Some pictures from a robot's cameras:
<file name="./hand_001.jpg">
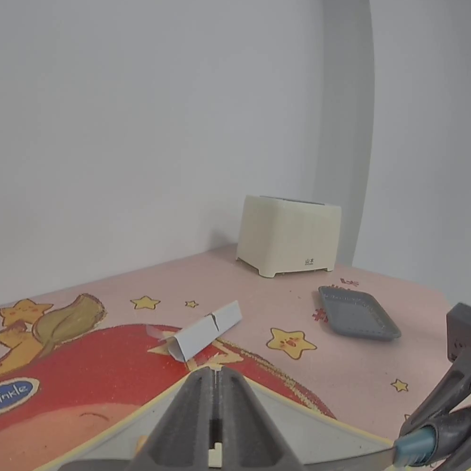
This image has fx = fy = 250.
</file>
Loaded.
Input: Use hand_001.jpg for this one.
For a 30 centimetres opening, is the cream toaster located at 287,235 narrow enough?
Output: yes
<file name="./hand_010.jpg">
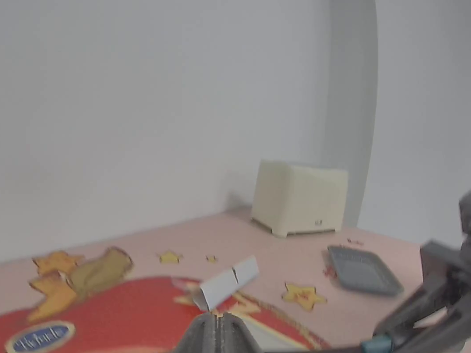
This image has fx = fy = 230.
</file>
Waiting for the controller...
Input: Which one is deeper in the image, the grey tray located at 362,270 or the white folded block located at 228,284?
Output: the grey tray
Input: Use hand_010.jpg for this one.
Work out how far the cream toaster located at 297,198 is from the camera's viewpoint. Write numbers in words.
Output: forty-nine centimetres
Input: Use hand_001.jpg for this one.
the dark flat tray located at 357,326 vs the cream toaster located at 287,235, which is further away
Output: the cream toaster
